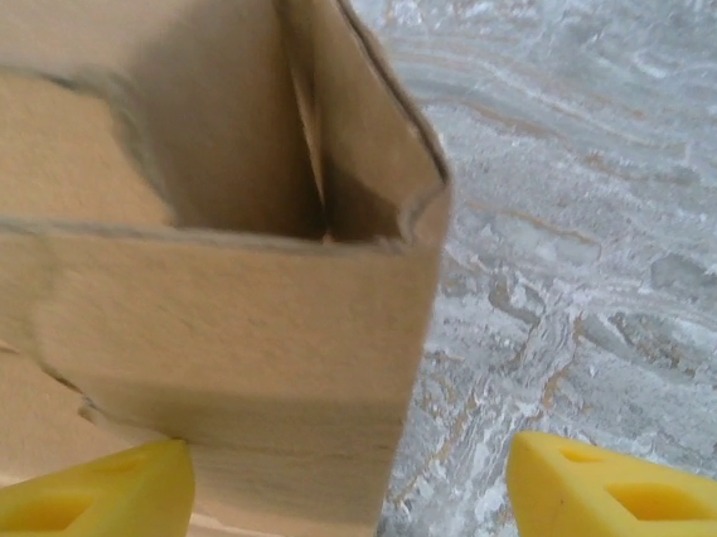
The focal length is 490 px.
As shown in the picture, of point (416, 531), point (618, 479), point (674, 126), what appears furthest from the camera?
point (674, 126)

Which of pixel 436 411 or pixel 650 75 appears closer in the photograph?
pixel 436 411

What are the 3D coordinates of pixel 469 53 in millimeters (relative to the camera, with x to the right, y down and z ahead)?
(65, -126, 290)

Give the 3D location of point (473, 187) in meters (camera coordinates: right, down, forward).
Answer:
(0.059, -0.042, 0.255)

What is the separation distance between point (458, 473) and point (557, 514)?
136mm

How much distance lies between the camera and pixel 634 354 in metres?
0.221

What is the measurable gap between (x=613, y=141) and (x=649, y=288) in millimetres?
83

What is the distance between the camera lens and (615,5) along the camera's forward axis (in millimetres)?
304

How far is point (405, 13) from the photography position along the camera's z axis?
0.995 feet

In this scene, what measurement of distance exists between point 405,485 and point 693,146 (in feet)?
0.751

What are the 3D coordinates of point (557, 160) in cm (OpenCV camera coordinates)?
(10.4, -5.6, 26.1)

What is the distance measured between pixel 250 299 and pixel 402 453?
0.544ft

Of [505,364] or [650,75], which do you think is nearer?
[505,364]

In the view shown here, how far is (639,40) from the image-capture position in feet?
0.959

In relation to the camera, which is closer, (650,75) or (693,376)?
(693,376)

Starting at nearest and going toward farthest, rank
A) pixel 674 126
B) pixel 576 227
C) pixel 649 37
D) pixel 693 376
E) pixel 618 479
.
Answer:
pixel 618 479
pixel 693 376
pixel 576 227
pixel 674 126
pixel 649 37

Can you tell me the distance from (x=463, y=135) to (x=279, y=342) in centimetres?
22.7

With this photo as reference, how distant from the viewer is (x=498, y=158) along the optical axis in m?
0.261

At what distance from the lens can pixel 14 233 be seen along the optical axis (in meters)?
0.055

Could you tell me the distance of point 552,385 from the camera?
0.216 metres

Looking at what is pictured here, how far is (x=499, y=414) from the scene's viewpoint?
21.2 cm

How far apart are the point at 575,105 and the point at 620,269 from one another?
9.8cm

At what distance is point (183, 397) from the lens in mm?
80
